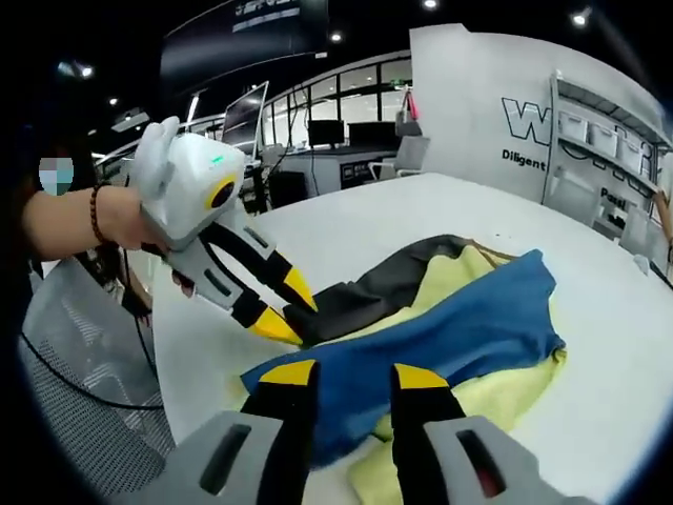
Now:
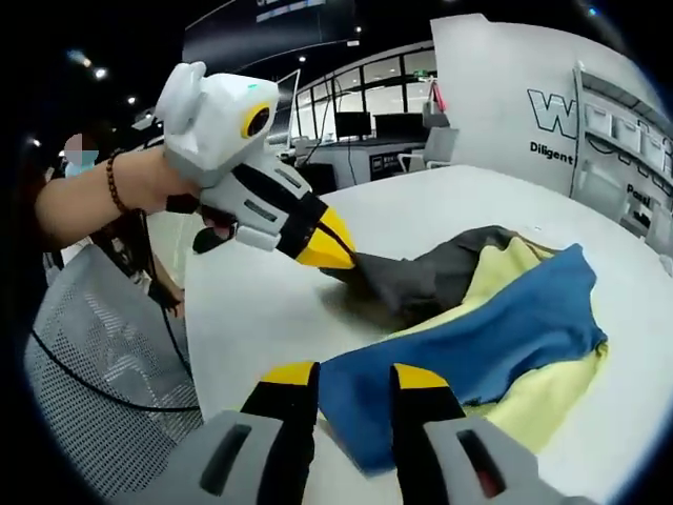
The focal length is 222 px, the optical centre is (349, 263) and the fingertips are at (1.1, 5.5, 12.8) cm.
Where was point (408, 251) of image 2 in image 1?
[360, 263]
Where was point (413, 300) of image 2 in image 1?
[356, 312]
